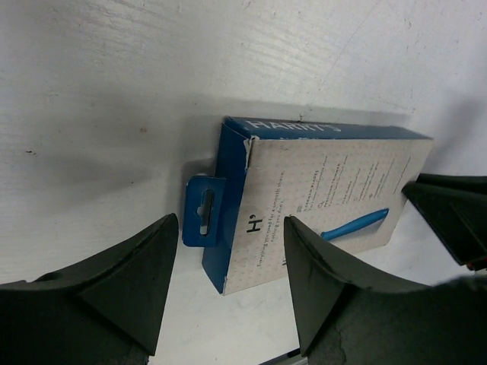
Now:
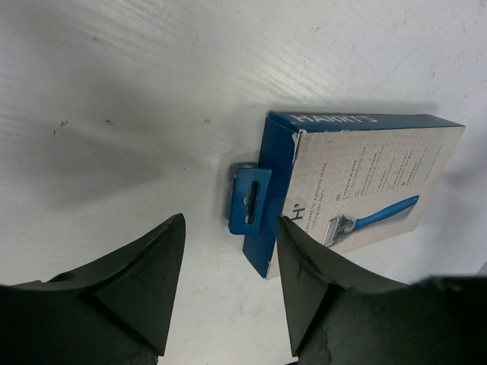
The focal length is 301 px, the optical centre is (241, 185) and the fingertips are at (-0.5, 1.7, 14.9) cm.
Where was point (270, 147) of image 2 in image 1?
[225, 155]
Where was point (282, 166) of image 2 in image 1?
[235, 175]
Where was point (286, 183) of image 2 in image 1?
[239, 193]
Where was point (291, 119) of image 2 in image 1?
[245, 125]
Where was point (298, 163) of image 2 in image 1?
[252, 171]
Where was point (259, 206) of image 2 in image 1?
[215, 216]
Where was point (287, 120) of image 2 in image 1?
[241, 126]
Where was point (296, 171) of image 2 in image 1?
[249, 180]
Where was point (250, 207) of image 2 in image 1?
[205, 217]
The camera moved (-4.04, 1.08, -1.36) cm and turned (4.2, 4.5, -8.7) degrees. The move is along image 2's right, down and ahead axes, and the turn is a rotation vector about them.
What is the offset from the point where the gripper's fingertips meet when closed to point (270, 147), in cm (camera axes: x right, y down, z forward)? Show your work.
Same point in image 1: (225, 155)
Lens distortion: small
Without the rotation = (225, 155) rotated by (-4.2, -4.5, 8.7) degrees = (204, 173)
Parallax in x = 204 - 270 = -66 px
Pixels from centre = 204 - 241 = -37 px
Depth = (focal length * move right - pixels from centre * move ahead) / parallax = (301 * (-4.04) - (-37) * (-1.36)) / (-66) = (-1216.04 - 50.32) / (-66) = -1266.36 / (-66) = 19.2 cm
Right of the camera = (x - centre x) * depth / focal length = (270 - 241) * 19.2 / 301 = 1.8 cm
Down from the camera = (y - centre y) * depth / focal length = (147 - 185) * 19.2 / 301 = -2.4 cm
Offset = (right, down, depth) - fingertips = (1.8, -2.4, 19.2) - (-0.5, 1.7, 14.9) = (2.3, -4.1, 4.3) cm
Would the fingertips close on that exact spot? no
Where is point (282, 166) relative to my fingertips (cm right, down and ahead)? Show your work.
Same point in image 1: (235, 175)
Lens distortion: small
Without the rotation = (235, 175) rotated by (-4.2, -4.5, 8.7) degrees = (211, 194)
Parallax in x = 211 - 282 = -71 px
Pixels from centre = 211 - 241 = -30 px
Depth = (focal length * move right - pixels from centre * move ahead) / parallax = (301 * (-4.04) - (-30) * (-1.36)) / (-71) = (-1216.04 - 40.8) / (-71) = -1256.84 / (-71) = 17.7 cm
Right of the camera = (x - centre x) * depth / focal length = (282 - 241) * 17.7 / 301 = 2.4 cm
Down from the camera = (y - centre y) * depth / focal length = (166 - 185) * 17.7 / 301 = -1.1 cm
Offset = (right, down, depth) - fingertips = (2.4, -1.1, 17.7) - (-0.5, 1.7, 14.9) = (2.9, -2.8, 2.8) cm
Would the fingertips close on that exact spot? no
